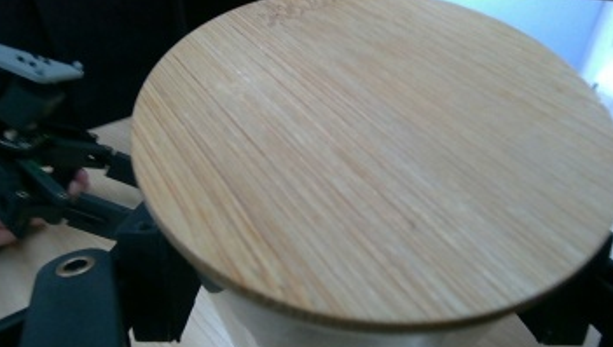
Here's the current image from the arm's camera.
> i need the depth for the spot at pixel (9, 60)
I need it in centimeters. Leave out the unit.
23.1
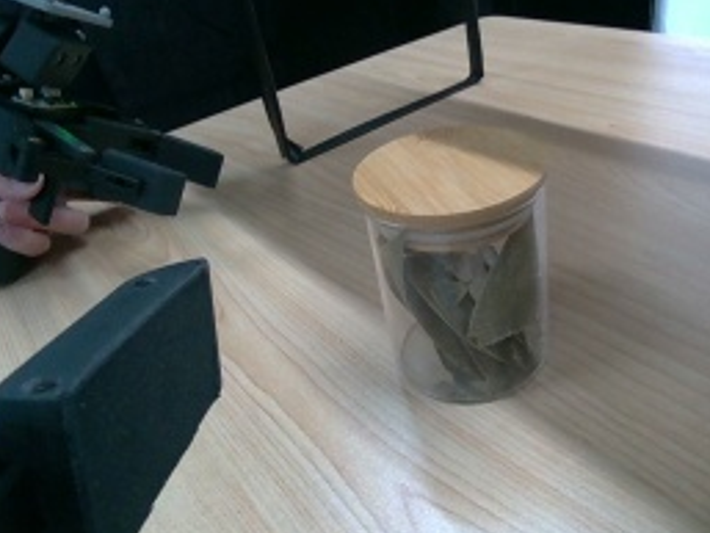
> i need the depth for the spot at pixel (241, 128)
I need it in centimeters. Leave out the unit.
52.8
